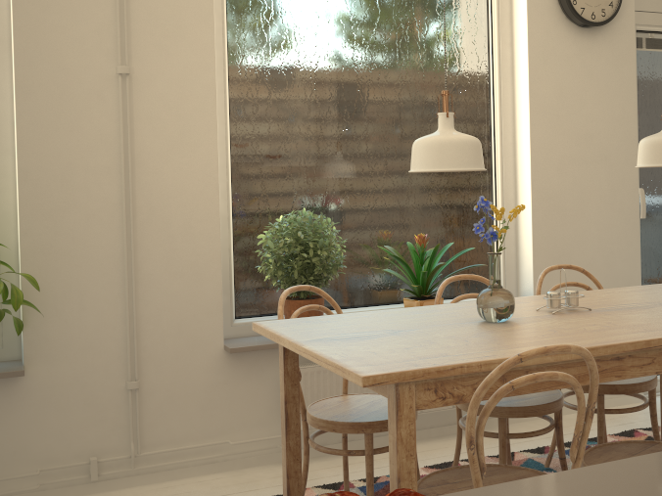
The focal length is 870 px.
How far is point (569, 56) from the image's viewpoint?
425 cm

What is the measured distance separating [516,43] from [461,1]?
1.14 feet

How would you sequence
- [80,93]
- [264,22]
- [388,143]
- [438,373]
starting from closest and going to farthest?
[438,373], [80,93], [264,22], [388,143]

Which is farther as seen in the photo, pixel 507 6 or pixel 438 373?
pixel 507 6

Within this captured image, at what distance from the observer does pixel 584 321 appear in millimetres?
2607

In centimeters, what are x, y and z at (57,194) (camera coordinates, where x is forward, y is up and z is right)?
(342, 21, -106)

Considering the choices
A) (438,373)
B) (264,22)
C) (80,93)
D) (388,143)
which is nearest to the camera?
(438,373)

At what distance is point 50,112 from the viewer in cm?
339

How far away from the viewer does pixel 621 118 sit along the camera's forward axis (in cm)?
439

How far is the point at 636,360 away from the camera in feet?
7.56

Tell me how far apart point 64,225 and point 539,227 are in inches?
87.0

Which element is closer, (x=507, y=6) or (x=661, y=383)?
(x=661, y=383)

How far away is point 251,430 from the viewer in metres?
3.77

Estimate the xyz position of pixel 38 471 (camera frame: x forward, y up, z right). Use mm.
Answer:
(3414, -839, -1100)

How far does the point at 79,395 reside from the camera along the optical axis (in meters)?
3.50

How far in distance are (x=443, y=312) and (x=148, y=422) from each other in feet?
4.63

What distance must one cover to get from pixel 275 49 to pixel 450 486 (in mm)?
2293

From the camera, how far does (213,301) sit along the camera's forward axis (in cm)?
367

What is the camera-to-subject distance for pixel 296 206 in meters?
3.96

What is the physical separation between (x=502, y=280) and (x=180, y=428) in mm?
1732

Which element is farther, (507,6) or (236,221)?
(507,6)

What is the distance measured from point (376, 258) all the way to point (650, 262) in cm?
162

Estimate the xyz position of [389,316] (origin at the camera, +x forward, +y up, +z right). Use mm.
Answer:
(2837, -222, 191)
